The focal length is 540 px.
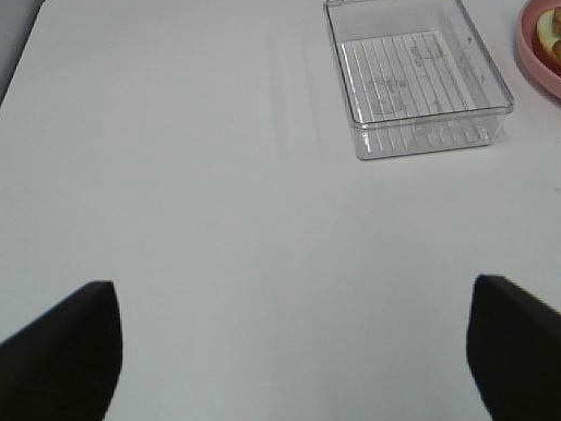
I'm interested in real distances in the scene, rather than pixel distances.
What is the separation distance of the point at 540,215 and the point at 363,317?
6.57 inches

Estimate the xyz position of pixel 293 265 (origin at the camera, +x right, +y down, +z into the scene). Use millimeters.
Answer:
(10, 42, 415)

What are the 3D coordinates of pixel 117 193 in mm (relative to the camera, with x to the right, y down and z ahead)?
(-142, -15, 475)

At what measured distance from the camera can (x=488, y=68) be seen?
1.543 ft

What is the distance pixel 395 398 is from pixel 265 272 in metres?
0.128

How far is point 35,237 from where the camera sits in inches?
17.88

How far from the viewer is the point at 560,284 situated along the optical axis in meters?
0.387

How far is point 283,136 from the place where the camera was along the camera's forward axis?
49.9cm

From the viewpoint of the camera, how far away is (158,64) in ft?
1.905

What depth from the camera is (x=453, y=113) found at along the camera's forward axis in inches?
17.10

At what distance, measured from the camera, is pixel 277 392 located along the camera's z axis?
360 mm

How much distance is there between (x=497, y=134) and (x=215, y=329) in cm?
28.7

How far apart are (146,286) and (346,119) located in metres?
0.236

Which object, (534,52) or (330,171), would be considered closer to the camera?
(330,171)

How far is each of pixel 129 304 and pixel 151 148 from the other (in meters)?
0.159

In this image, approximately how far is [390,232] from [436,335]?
0.088 metres

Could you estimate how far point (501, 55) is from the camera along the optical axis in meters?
0.540

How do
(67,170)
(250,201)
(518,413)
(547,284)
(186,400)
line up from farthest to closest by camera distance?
(67,170), (250,201), (547,284), (186,400), (518,413)

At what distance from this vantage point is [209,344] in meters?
0.384

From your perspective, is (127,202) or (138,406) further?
(127,202)

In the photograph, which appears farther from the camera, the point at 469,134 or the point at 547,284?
the point at 469,134

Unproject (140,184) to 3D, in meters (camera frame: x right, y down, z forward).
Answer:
(-0.124, -0.023, 0.479)

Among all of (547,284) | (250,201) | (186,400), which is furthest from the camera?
(250,201)
